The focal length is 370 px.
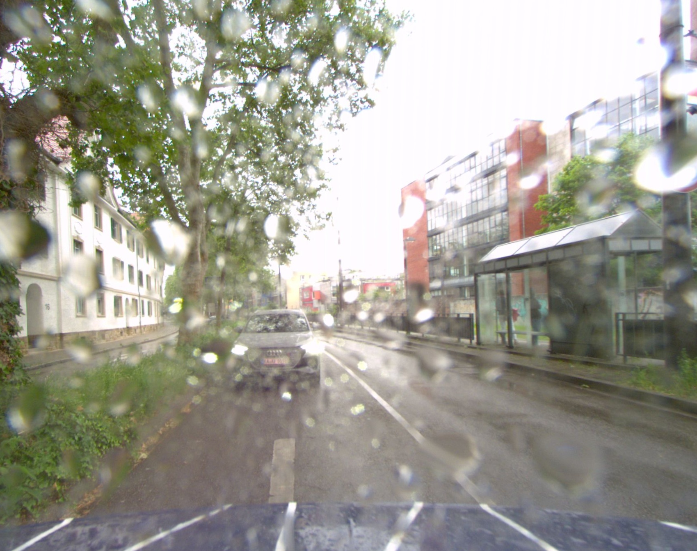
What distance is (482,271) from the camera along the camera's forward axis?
12168 millimetres

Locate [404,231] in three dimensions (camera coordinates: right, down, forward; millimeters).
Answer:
(7028, -5827, 53757)

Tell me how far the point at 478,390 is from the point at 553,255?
13.5ft

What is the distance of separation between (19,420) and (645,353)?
9.72 metres

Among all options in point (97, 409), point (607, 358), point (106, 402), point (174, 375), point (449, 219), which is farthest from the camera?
point (449, 219)

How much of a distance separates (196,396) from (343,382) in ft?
11.0

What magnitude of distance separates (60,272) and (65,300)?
5.00ft

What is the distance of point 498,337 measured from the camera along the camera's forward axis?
12216 mm

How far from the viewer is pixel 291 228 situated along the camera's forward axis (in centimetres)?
2096

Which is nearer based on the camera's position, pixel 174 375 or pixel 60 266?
pixel 174 375

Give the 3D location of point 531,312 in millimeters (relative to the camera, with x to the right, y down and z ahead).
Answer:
(5044, 1118, 11413)

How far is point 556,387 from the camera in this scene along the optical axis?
796 cm

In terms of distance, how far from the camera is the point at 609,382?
7651 mm

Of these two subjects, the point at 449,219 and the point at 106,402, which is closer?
the point at 106,402

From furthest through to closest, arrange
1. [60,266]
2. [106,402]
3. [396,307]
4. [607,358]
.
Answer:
[396,307] → [60,266] → [607,358] → [106,402]

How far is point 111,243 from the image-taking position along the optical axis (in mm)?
26184

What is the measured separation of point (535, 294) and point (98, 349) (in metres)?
20.2

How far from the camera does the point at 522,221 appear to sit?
36393 mm

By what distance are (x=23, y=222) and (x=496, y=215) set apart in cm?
3963

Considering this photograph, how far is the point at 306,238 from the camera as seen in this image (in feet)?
63.4

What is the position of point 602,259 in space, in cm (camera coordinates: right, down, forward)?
(511, -28, 866)

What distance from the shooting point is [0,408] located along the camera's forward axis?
2.69 meters

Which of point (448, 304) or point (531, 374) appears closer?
point (531, 374)
